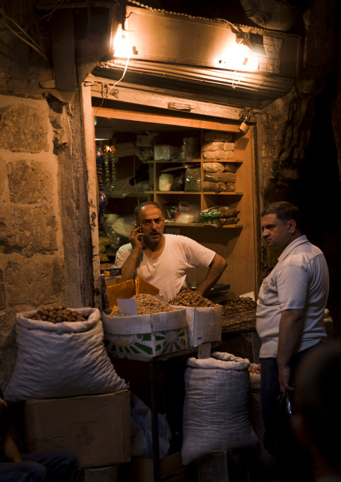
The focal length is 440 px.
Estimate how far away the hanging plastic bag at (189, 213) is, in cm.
480.9
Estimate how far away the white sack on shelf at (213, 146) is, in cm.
443.4
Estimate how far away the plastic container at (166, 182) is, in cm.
485.5
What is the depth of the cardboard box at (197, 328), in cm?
292.8
